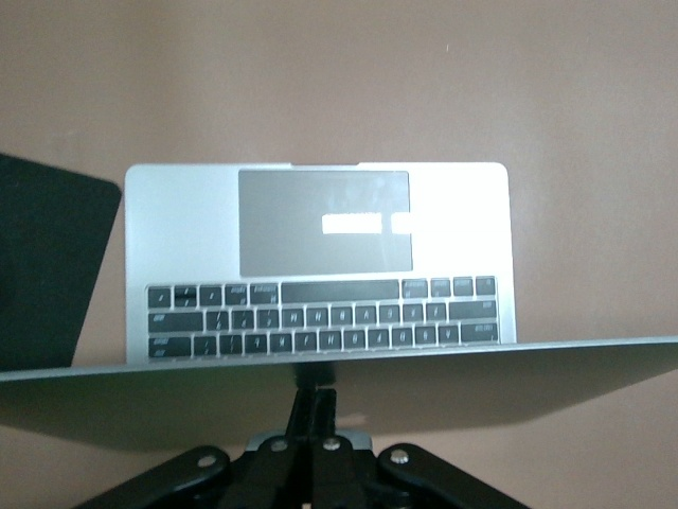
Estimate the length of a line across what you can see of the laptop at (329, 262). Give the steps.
True span ≈ 30.1 cm
Edges: (127, 265), (512, 261)
Span in pixels = √((512 − 127)² + (265 − 261)²) = 385 px
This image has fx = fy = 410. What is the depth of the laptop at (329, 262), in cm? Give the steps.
Distance from the camera = focal length × true span / span in pixels = 410 × 30.1 / 385 = 32.1 cm
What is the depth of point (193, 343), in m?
0.305
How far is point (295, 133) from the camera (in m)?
0.330
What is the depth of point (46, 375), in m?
0.138
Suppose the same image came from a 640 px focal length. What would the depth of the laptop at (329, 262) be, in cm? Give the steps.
Distance from the camera = focal length × true span / span in pixels = 640 × 30.1 / 385 = 50.0 cm
